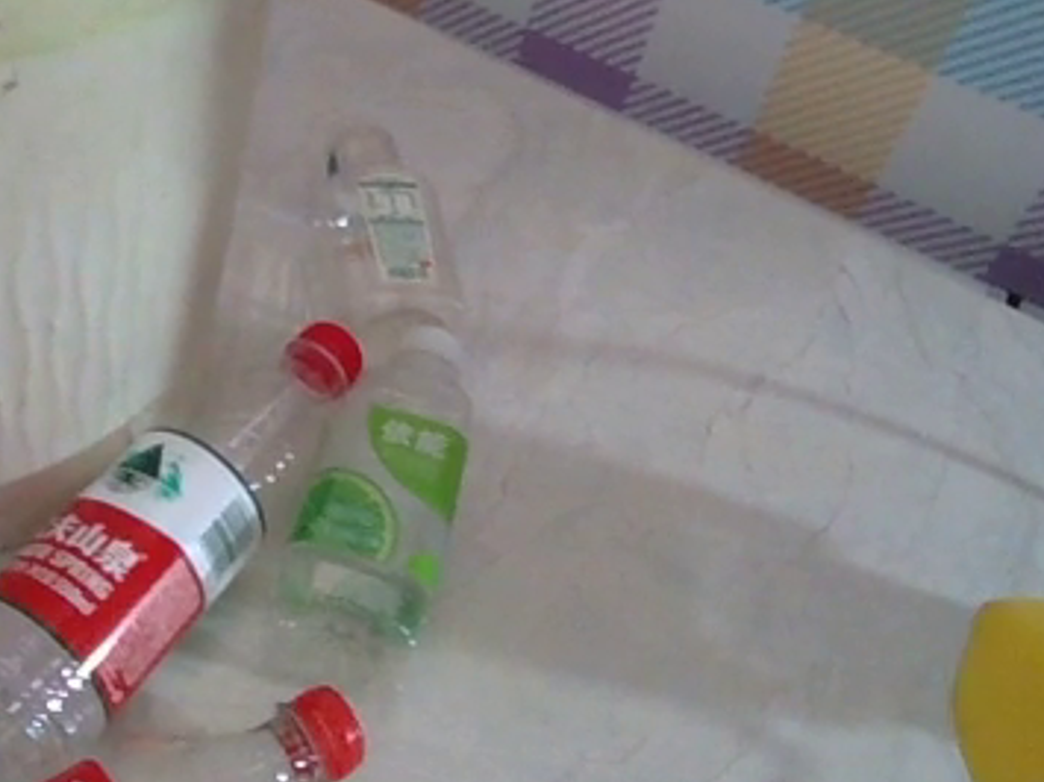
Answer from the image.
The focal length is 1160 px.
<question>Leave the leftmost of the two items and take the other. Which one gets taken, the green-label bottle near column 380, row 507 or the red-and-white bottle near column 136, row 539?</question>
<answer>the green-label bottle</answer>
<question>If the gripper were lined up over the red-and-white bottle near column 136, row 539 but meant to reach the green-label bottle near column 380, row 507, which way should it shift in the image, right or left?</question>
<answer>right</answer>
